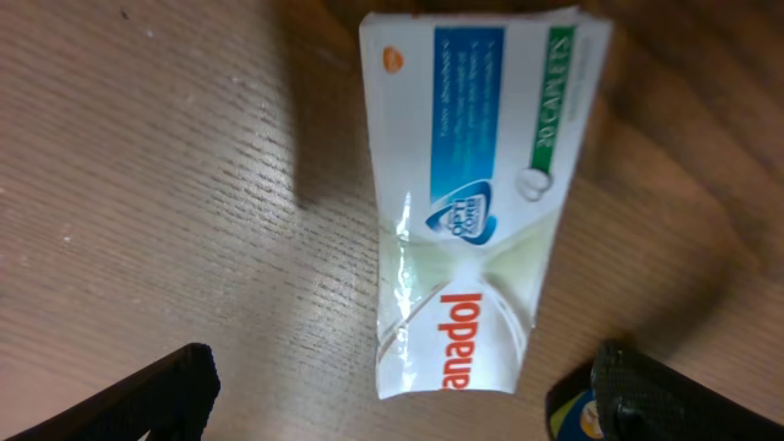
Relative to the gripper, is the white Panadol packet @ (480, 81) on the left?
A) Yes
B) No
B
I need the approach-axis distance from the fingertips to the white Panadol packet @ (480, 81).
1.6cm
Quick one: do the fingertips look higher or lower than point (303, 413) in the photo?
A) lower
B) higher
B
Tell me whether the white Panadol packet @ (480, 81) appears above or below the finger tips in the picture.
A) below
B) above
B
